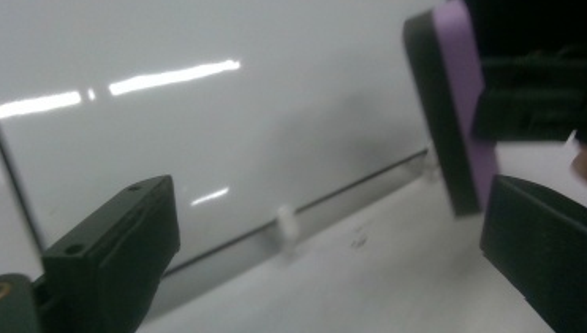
The distance between the lens and the eraser at pixel (458, 97) is 15.1 centimetres.
Relative to the camera, the small white clip at pixel (287, 224) sits at a depth of 21.9 centimetres.
The camera is separated from the surface at (551, 78) by 19.0 centimetres.
Seen from the camera, the surface at (32, 179) lies at a depth of 15.6 centimetres.
The depth at the surface at (7, 78) is 15.5 centimetres.
The camera sees the surface at (122, 267) at a depth of 6.7 centimetres.
The surface at (496, 78) sits 19.3 centimetres from the camera.
